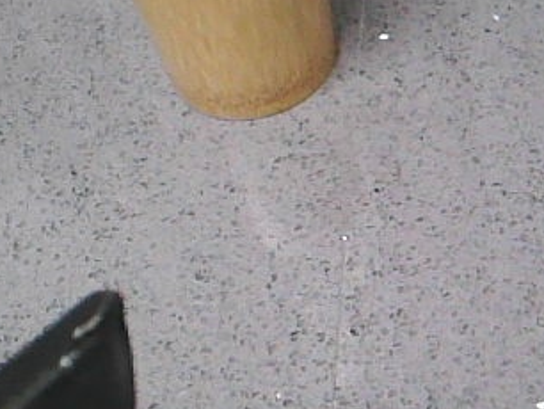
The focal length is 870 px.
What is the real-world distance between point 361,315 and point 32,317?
0.126 m

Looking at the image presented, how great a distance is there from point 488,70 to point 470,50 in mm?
14

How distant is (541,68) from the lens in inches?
14.70

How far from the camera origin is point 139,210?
372mm

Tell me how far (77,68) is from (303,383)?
189mm

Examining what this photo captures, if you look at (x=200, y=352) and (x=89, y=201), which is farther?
(x=89, y=201)

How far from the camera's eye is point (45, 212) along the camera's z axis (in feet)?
1.247

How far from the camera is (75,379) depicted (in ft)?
0.326

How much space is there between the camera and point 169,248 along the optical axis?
1.183 ft

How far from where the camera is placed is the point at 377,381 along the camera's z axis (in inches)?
12.50

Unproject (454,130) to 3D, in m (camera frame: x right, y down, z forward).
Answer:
(0.077, -0.031, 0.365)

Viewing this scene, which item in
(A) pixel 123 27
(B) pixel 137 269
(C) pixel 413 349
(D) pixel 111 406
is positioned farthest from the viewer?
(A) pixel 123 27

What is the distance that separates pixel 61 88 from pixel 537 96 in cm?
21.6

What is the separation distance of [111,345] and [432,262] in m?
0.242

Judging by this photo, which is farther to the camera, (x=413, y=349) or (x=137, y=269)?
(x=137, y=269)

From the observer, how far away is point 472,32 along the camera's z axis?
0.390 m

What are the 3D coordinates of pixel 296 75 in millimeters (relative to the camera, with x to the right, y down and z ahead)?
(10, -54, 367)

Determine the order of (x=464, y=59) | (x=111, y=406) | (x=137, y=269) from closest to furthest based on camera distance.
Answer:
(x=111, y=406) < (x=137, y=269) < (x=464, y=59)

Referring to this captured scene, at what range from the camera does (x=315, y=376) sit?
0.323 m

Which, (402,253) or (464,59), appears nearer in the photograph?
(402,253)

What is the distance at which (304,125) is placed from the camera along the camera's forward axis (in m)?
0.379

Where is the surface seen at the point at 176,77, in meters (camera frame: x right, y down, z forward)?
(-0.040, -0.054, 0.378)

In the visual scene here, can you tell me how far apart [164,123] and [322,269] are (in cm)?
10.3
